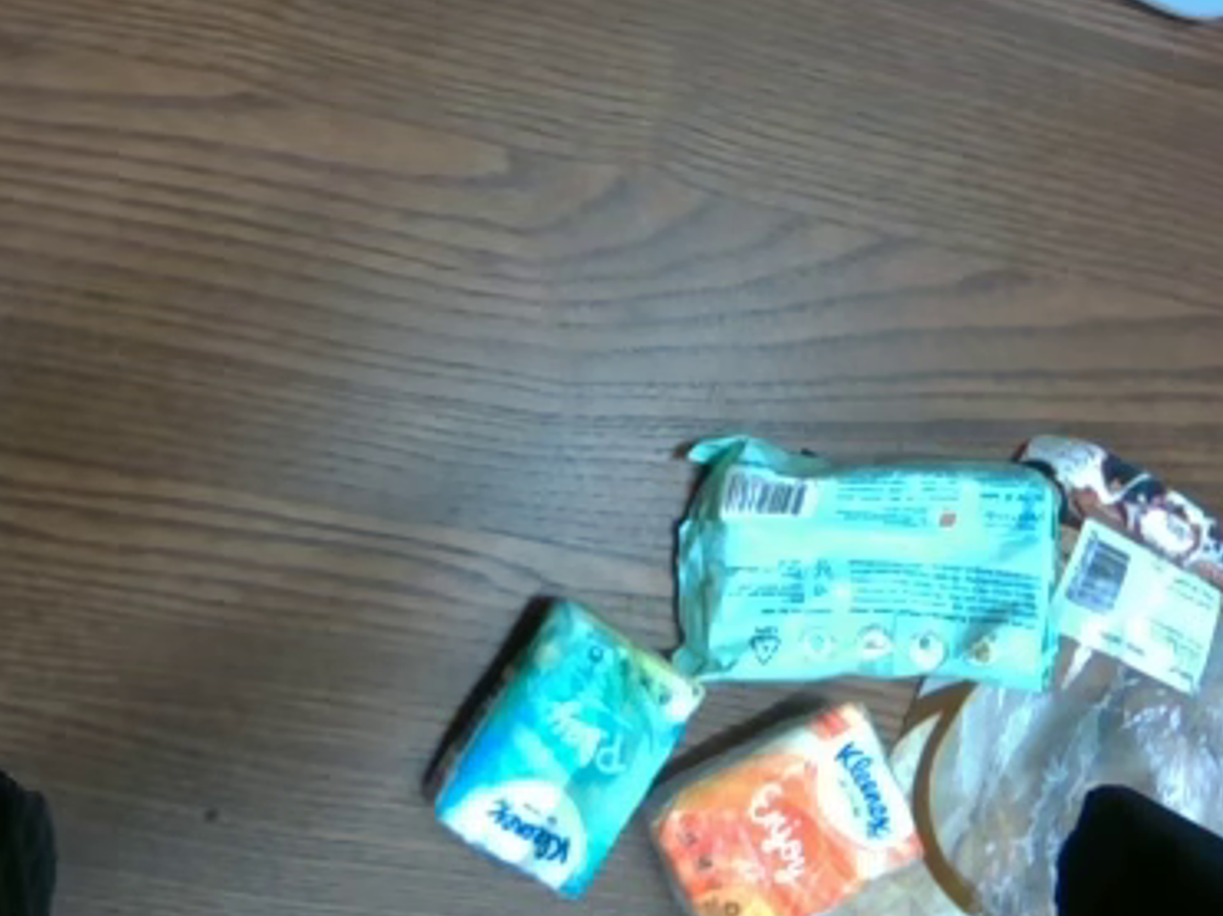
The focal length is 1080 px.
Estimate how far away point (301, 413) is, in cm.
32.8
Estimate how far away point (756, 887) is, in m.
0.32
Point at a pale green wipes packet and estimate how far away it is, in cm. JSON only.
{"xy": [865, 571], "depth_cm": 33.1}
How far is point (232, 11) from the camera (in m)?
0.33
